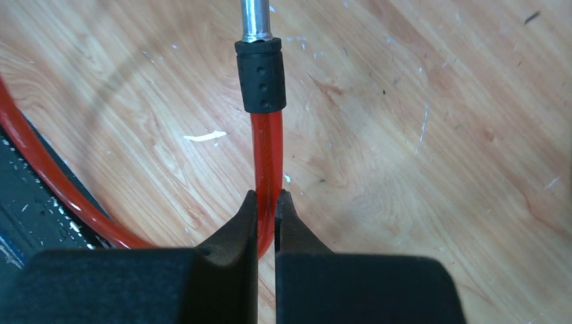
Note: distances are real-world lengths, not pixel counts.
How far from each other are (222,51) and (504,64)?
0.641ft

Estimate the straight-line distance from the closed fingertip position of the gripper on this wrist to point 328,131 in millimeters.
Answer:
83

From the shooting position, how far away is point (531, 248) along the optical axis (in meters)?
0.196

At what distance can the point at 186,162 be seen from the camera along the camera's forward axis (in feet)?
0.753

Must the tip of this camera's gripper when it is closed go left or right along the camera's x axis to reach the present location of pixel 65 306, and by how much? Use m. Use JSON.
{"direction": "left", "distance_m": 0.017}

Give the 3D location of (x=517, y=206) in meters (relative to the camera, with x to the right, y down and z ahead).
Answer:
(0.159, 0.031, 0.195)

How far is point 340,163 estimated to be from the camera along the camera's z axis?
0.693 ft

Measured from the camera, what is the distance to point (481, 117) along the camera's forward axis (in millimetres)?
194

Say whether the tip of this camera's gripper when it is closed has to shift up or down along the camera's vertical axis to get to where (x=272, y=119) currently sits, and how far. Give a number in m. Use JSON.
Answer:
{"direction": "up", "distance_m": 0.036}

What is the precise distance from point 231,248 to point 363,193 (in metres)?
0.152

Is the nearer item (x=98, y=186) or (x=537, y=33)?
(x=537, y=33)

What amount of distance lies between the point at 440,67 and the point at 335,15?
80 mm

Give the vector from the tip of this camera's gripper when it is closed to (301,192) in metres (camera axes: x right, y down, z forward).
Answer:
(0.020, 0.005, 0.068)

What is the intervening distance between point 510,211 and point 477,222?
22 mm

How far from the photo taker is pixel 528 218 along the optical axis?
19.5 cm

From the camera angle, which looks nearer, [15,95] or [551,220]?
[551,220]

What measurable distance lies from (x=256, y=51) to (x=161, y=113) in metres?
0.156

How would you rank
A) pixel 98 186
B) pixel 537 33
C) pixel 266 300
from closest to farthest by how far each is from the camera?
1. pixel 266 300
2. pixel 537 33
3. pixel 98 186

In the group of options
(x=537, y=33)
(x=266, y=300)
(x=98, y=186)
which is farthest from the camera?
(x=98, y=186)

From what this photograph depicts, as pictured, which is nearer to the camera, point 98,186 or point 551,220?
point 551,220

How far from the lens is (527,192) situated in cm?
19.4

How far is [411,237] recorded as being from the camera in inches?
8.18

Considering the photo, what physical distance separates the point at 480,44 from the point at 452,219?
0.120 metres

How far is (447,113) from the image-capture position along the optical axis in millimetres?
197

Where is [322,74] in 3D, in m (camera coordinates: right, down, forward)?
(0.028, -0.061, 0.208)

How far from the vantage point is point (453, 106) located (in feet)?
0.645

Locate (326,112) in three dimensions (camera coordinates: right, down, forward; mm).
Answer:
(31, -35, 210)
